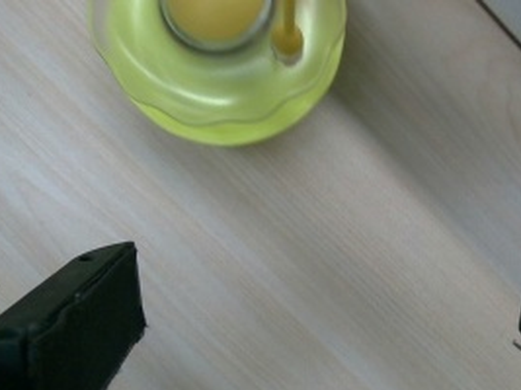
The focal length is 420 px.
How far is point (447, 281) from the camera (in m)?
0.20
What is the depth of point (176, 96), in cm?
14.3
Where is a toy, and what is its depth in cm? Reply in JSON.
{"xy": [217, 63], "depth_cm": 14.0}
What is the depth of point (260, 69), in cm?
14.1
